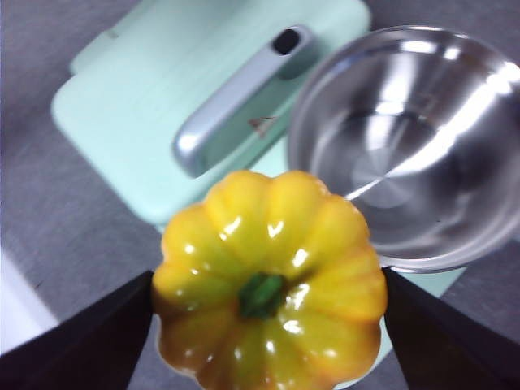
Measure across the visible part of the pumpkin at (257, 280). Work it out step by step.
Physical size ≈ 6.6 cm
Edge pixels: (153, 280), (384, 280)
Size in pixels = 384 − 153 = 231 px
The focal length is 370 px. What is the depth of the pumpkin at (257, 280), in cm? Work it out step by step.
Distance from the camera = focal length × physical size ÷ size in pixels = 370 × 6.6 ÷ 231 = 10.6 cm
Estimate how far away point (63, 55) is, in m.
0.43
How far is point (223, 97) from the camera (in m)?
0.26
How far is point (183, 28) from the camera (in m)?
0.32
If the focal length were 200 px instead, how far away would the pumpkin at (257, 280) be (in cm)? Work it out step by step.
Distance from the camera = focal length × physical size ÷ size in pixels = 200 × 6.6 ÷ 231 = 5.7 cm
